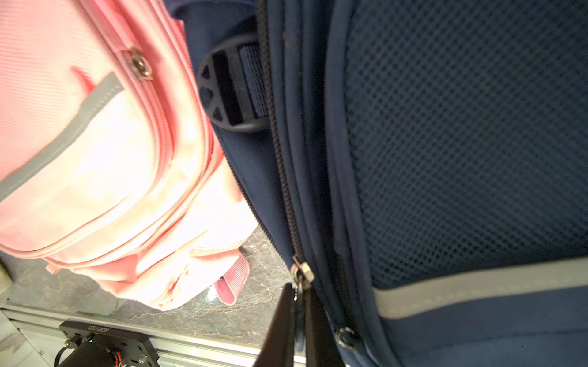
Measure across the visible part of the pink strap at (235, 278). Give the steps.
Actual size ≈ 4.5 cm
Edges: (219, 298), (248, 265)
Size in the image = √((248 - 219)² + (298 - 265)²) = 44 px
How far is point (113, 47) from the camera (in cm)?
10.8
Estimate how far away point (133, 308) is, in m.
0.301
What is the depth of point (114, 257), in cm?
18.0
